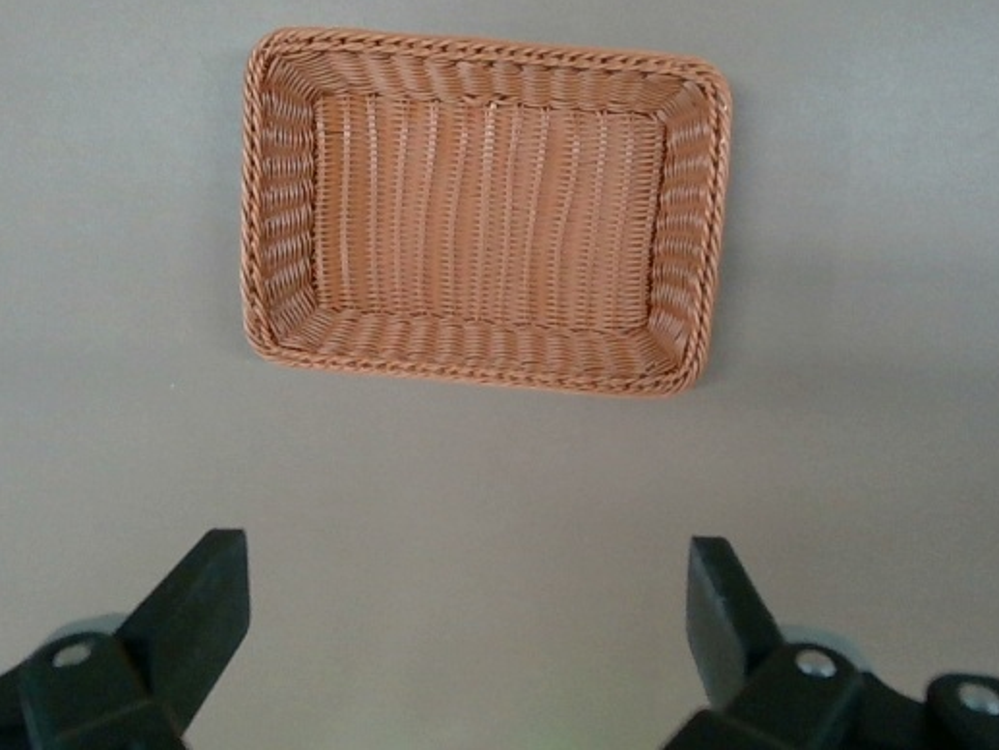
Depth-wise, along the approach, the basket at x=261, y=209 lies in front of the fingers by 39.4 centimetres.
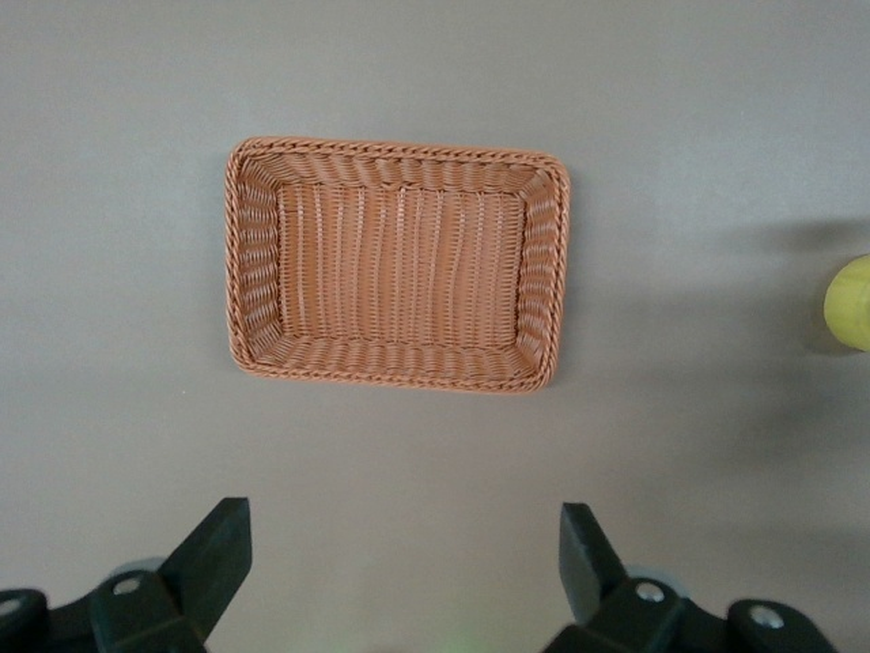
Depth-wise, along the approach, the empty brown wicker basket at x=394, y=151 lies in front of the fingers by 37.7 centimetres.
